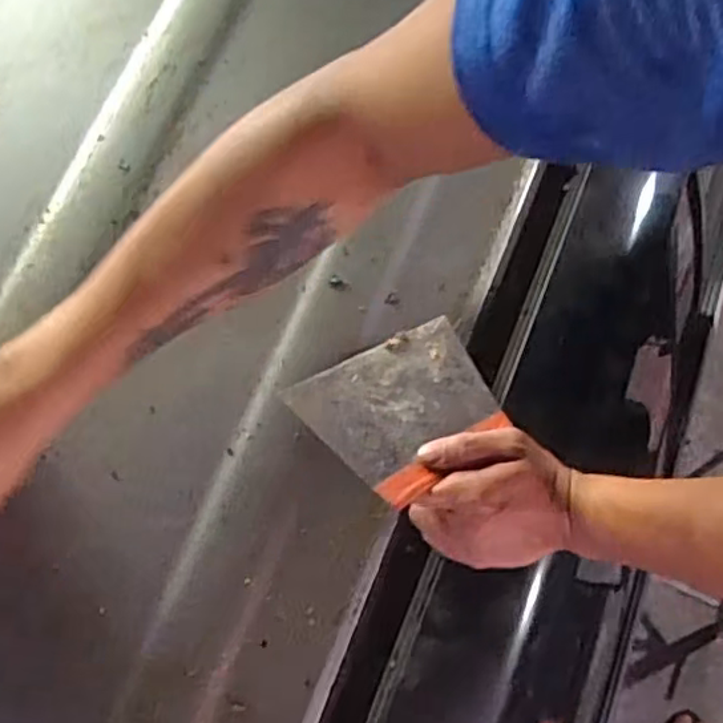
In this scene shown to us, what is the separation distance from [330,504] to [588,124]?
32.3 centimetres

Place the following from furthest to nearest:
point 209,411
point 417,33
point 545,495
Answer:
1. point 209,411
2. point 545,495
3. point 417,33

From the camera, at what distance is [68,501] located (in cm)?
51.4

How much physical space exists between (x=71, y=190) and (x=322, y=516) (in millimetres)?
304

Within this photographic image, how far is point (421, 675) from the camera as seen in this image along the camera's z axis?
1.624 feet

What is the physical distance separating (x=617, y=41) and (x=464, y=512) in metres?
0.300

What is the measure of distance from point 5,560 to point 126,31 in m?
0.417

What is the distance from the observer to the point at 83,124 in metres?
0.599

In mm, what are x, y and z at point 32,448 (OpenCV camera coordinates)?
(-179, 47, 417)

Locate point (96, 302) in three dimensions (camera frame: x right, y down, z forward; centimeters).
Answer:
(-13.9, -3.1, 40.0)

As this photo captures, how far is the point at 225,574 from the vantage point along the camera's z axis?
0.503 meters

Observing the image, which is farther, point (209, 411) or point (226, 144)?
point (209, 411)

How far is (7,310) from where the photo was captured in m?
0.542

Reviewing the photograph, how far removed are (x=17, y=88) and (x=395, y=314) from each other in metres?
0.344

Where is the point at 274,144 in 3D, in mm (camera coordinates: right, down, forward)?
(-42, -104, 367)

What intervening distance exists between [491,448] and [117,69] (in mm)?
423

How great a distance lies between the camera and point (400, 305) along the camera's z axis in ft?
1.848

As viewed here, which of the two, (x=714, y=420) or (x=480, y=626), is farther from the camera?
(x=714, y=420)

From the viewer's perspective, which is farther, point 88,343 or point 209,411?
point 209,411

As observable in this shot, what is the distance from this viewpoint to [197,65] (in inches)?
23.85

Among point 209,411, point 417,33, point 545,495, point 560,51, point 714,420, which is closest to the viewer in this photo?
point 560,51

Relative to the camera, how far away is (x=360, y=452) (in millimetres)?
480

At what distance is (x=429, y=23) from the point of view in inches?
13.51
